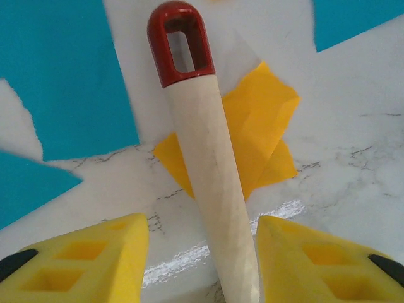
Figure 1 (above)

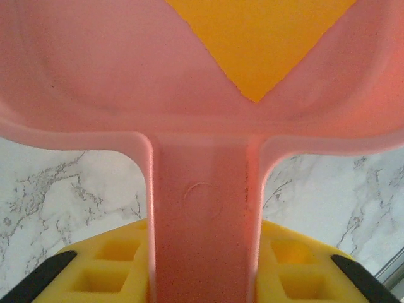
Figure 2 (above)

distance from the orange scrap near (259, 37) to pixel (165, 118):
44 millimetres
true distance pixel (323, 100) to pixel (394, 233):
129 millimetres
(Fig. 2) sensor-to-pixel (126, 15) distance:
85 millimetres
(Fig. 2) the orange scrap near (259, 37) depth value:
88 millimetres
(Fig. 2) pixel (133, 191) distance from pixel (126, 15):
87 millimetres
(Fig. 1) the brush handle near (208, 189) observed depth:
104 millimetres
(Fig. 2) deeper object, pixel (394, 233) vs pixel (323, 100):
pixel (394, 233)
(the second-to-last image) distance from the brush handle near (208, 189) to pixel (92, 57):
77 millimetres
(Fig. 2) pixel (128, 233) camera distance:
73 millimetres
